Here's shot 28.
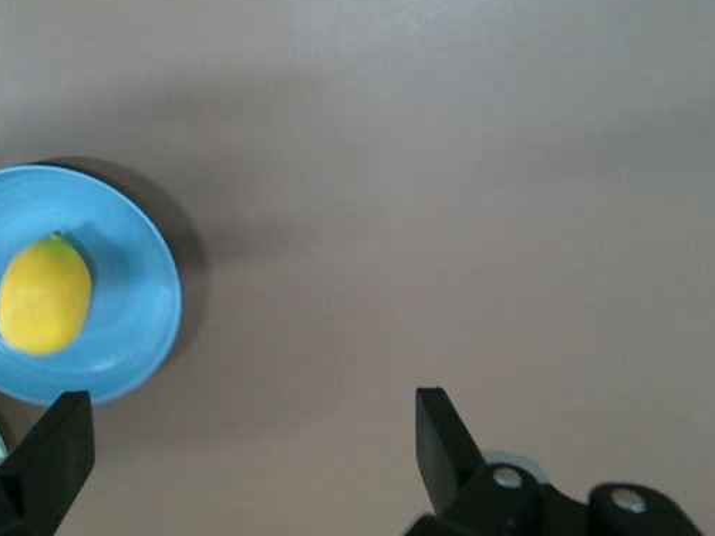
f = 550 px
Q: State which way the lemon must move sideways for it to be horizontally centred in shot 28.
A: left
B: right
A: B
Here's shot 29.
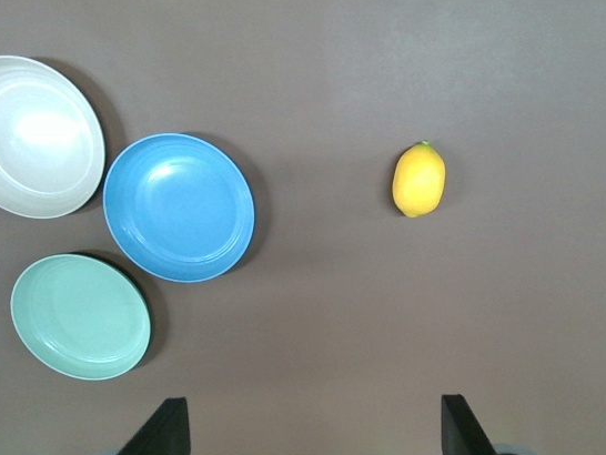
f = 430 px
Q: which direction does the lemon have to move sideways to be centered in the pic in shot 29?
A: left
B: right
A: A
